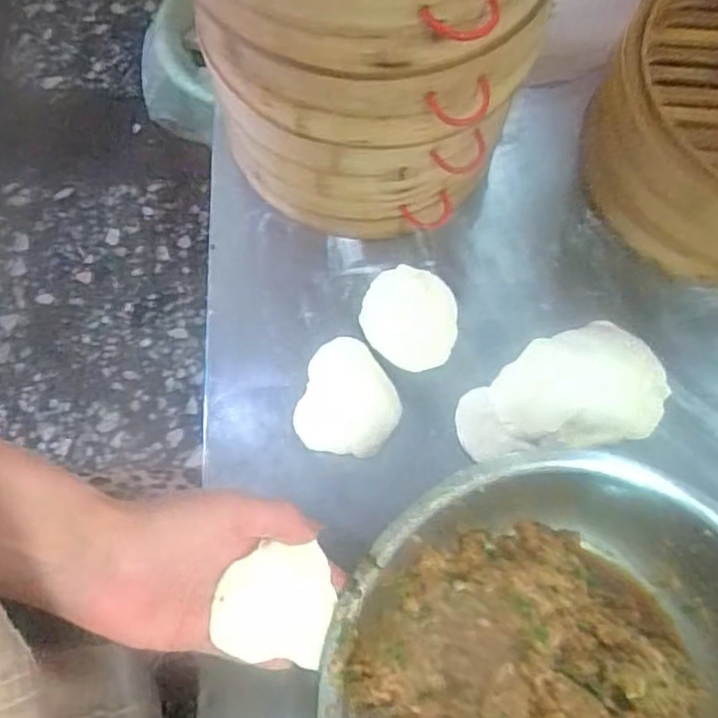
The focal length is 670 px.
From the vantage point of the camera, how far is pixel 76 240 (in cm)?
143.0

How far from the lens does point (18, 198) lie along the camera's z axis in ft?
4.906

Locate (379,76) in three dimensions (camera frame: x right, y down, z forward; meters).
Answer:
(0.011, -0.145, 0.346)

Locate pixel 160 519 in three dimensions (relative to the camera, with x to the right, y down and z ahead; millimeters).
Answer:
(-88, 71, 299)

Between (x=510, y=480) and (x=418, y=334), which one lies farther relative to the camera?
(x=418, y=334)

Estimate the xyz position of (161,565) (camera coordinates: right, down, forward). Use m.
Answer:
(-0.088, 0.092, 0.298)

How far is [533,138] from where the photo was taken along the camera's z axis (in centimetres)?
55.3

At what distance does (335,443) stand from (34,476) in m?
0.220

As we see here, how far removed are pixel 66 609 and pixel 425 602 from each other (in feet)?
0.719

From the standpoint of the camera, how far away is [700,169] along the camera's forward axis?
1.431 feet

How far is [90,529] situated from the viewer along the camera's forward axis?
0.948ft

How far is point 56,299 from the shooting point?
1.398 meters

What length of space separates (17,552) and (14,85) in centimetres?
163.2

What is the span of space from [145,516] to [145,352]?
1.106 m

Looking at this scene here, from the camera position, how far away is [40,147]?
153.8 centimetres

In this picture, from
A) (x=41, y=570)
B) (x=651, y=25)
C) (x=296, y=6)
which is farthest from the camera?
(x=651, y=25)

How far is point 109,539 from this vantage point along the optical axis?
0.951 feet

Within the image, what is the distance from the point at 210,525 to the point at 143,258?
3.967 feet

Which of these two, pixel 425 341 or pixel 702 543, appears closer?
pixel 702 543

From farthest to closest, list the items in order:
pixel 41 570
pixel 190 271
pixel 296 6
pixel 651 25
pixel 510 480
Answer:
pixel 190 271 → pixel 651 25 → pixel 510 480 → pixel 296 6 → pixel 41 570

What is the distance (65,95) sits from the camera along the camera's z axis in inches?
61.46

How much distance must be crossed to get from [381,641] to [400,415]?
0.170 m

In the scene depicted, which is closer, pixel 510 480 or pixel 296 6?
pixel 296 6
